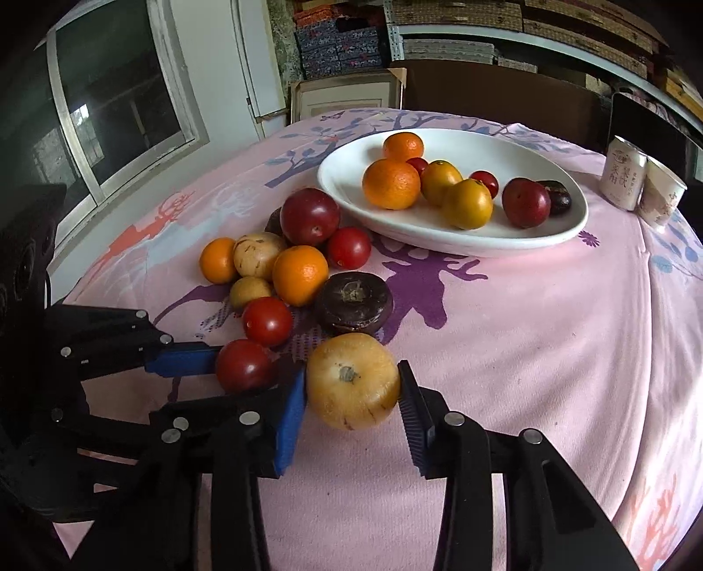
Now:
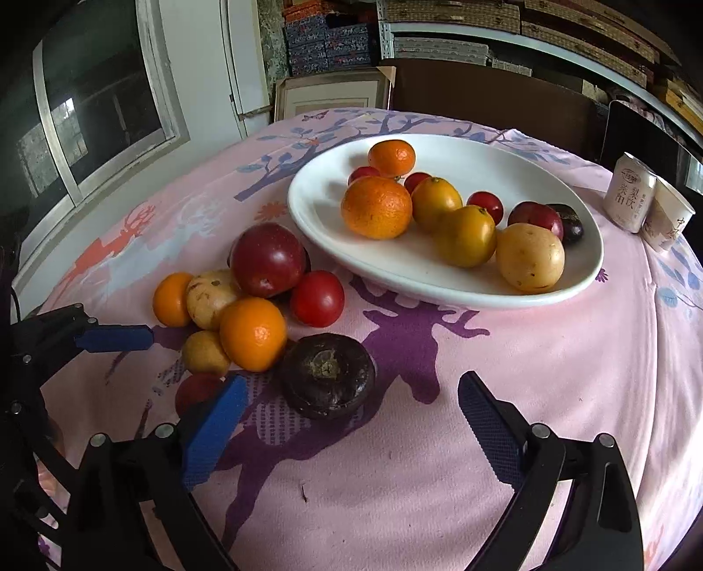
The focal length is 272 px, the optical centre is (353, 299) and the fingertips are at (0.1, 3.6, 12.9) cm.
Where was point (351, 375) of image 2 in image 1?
[374, 298]
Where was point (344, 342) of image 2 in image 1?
[368, 277]
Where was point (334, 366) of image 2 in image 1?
[360, 293]
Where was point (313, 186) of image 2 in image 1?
[337, 169]
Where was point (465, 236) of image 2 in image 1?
[464, 202]
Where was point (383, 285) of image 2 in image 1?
[398, 238]
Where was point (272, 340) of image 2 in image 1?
[317, 276]
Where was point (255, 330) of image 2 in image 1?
[304, 268]
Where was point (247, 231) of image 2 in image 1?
[289, 196]
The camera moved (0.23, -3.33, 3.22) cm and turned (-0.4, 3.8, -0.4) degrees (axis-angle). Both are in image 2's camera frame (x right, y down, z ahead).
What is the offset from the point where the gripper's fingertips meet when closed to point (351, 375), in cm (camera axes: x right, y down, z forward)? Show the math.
Match in image 1: (374, 298)
Lens distortion: small
With the camera's turn undone = (374, 298) rotated by (0.4, -3.8, 0.4) degrees = (356, 296)
Disparity in y = 296 - 375 = -79 px
Pixels from centre = 296 - 299 = -3 px
Depth = (focal length * move down - pixels from centre * move ahead) / disparity = (272 * (-3.33) - (-3) * 3.22) / (-79) = (-905.76 - (-9.66)) / (-79) = -896.1 / (-79) = 11.3 cm
Right of the camera = (x - centre x) * depth / focal length = (351 - 353) * 11.3 / 272 = -0.1 cm
Down from the camera = (y - centre y) * depth / focal length = (375 - 299) * 11.3 / 272 = 3.2 cm
Offset = (right, down, depth) - fingertips = (-0.1, 3.2, 11.3) - (0.1, 3.6, 12.9) = (-0.2, -0.4, -1.6) cm
Between the fingers? yes
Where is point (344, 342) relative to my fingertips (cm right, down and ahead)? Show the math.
Match in image 1: (368, 277)
Lens distortion: small
With the camera's turn undone = (368, 277) rotated by (0.4, -3.8, 0.4) degrees = (350, 275)
Disparity in y = 275 - 342 = -67 px
Pixels from centre = 275 - 299 = -24 px
Depth = (focal length * move down - pixels from centre * move ahead) / disparity = (272 * (-3.33) - (-24) * 3.22) / (-67) = (-905.76 - (-77.28)) / (-67) = -828.48 / (-67) = 12.4 cm
Right of the camera = (x - centre x) * depth / focal length = (344 - 353) * 12.4 / 272 = -0.4 cm
Down from the camera = (y - centre y) * depth / focal length = (342 - 299) * 12.4 / 272 = 2.0 cm
Offset = (right, down, depth) - fingertips = (-0.4, 2.0, 12.4) - (0.1, 3.6, 12.9) = (-0.5, -1.6, -0.5) cm
Between the fingers? maybe
